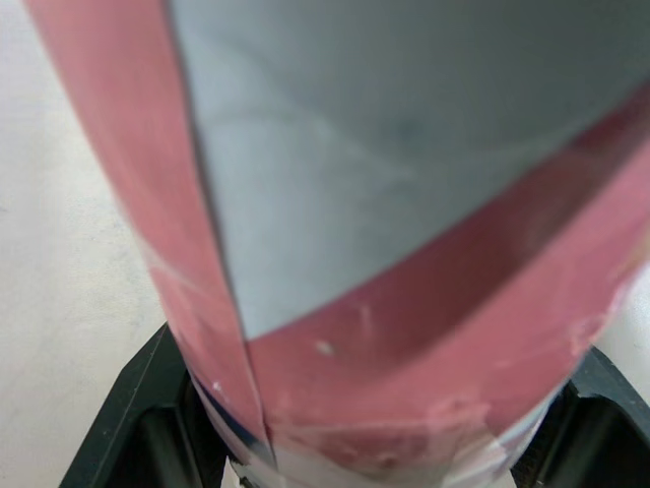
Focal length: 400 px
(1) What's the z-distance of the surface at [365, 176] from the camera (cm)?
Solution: 5.2 cm.
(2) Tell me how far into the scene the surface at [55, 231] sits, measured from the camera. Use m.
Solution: 0.113 m.
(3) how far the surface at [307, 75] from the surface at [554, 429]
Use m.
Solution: 0.067 m.
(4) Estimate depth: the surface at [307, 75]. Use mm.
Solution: 49 mm.
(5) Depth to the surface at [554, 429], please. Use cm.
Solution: 6.5 cm.
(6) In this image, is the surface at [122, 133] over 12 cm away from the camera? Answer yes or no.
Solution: No.
